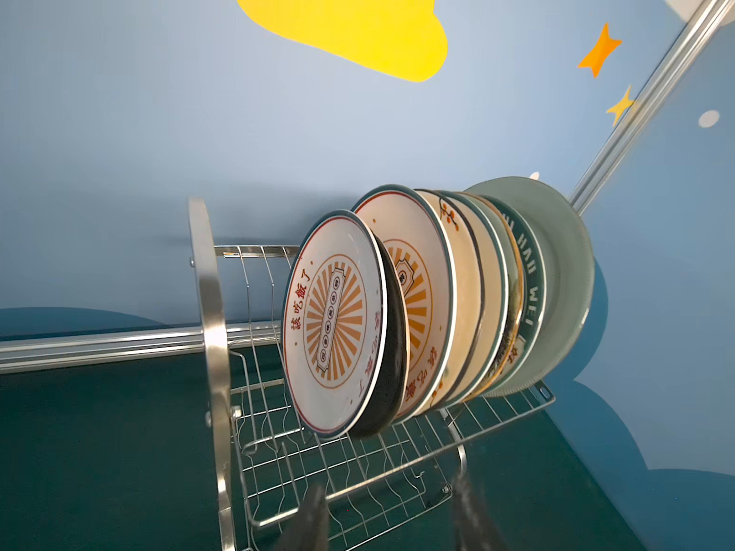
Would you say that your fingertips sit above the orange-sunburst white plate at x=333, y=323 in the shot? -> No.
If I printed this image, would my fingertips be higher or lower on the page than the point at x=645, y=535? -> Higher.
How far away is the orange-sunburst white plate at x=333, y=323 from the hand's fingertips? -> 8 inches.
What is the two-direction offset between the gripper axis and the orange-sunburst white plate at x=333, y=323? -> 2 inches left, 2 inches down.
